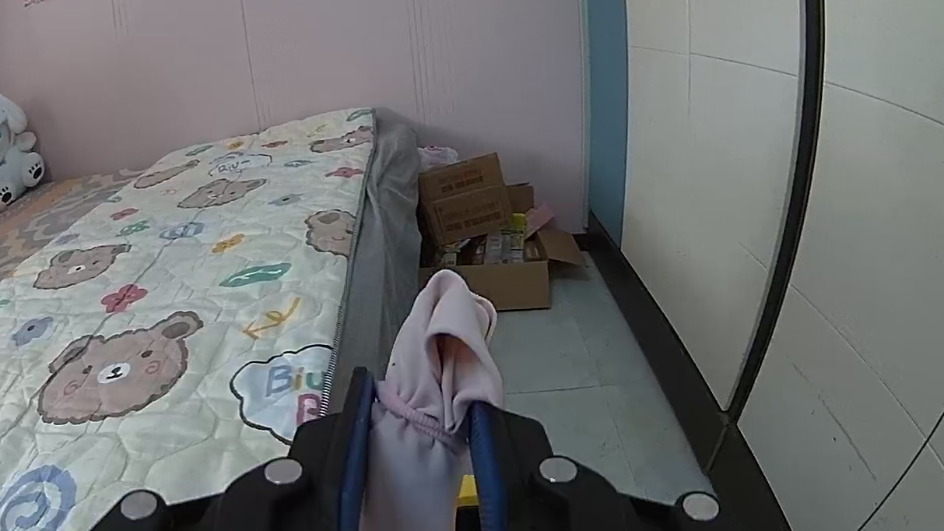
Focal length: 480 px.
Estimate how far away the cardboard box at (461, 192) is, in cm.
160.9
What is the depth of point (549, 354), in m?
1.32
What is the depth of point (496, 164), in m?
1.49
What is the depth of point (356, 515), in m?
0.08
